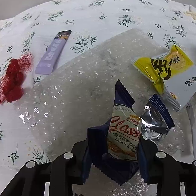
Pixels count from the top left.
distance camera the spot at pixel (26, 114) 0.150 m
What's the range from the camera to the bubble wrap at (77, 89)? 0.158 m
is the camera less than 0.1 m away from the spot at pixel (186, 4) no
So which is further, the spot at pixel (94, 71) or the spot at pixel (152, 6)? the spot at pixel (152, 6)
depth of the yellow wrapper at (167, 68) 0.150 m
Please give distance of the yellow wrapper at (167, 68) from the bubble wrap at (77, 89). 0.121 m
